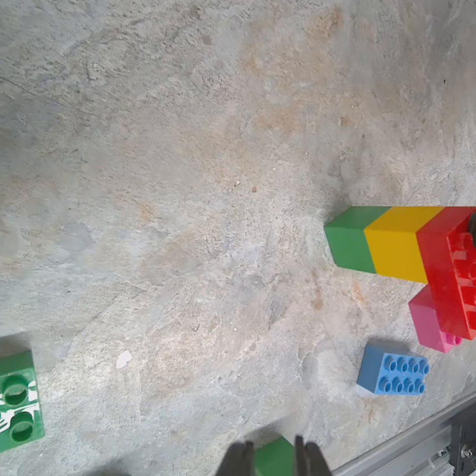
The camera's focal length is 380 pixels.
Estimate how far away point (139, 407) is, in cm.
21.1
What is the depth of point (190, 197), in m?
0.21
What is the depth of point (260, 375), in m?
0.26
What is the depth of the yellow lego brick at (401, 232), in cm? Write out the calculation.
Real size ≈ 4.2 cm
Edge pixels: (393, 277), (406, 207)
Size in pixels = sqrt((406 - 393)^2 + (277 - 207)^2) = 71 px
Distance = focal length * real size / size in pixels = 380 * 4.2 / 71 = 22.5 cm
